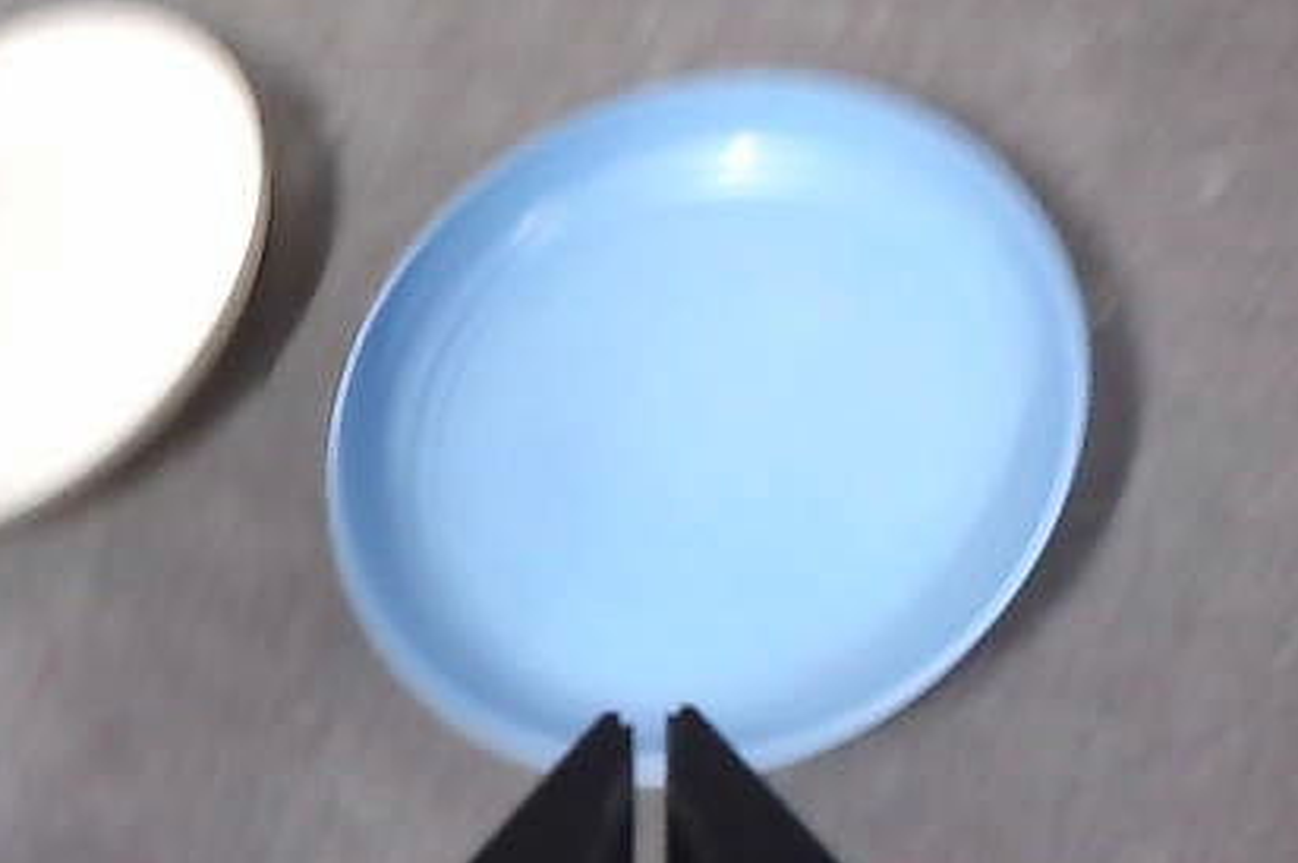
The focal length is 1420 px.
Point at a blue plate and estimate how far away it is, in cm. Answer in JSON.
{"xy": [710, 411], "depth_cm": 38.3}
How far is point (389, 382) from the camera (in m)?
0.40
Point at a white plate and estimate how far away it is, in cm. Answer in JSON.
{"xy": [4, 262], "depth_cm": 48.9}
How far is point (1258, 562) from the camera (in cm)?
32.7
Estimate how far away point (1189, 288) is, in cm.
36.1
